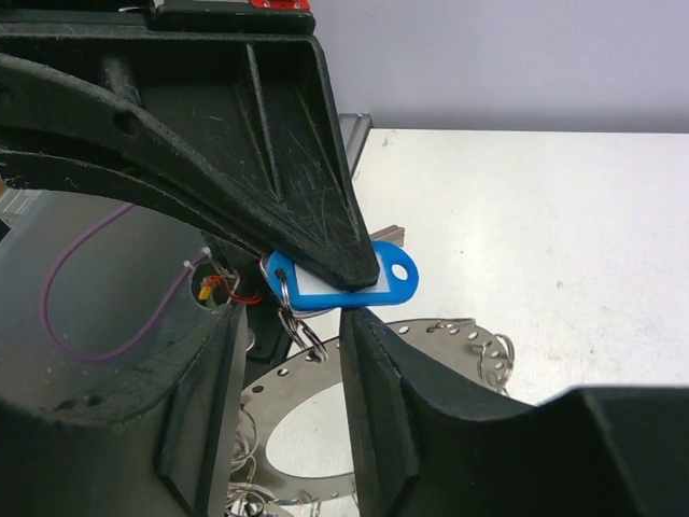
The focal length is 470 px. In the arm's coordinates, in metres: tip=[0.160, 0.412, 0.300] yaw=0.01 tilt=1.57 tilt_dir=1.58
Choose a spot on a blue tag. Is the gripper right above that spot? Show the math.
Blue tag: pixel (312, 295)
Spot straight below the gripper: (291, 314)
Offset right in the image ≈ 0.009 m
Offset up in the image ≈ -0.002 m
Image right, in the arm's axes = (cos(yaw), sin(yaw)) = (cos(0.01), sin(0.01)) = (1.000, 0.010)
Image up, in the arm's axes = (-sin(yaw), cos(yaw)) = (-0.010, 1.000)
Move = offset right · image right + offset up · image up = 0.009 · (1.000, 0.010) + (-0.002) · (-0.010, 1.000) = (0.009, -0.002) m
New position = tip + move = (0.160, 0.412) + (0.009, -0.002) = (0.169, 0.410) m
Length of the move = √(0.009² + (-0.002)²) = 0.009 m
Lined up (within 0.02 m)? 0.009 < 0.02, so yes
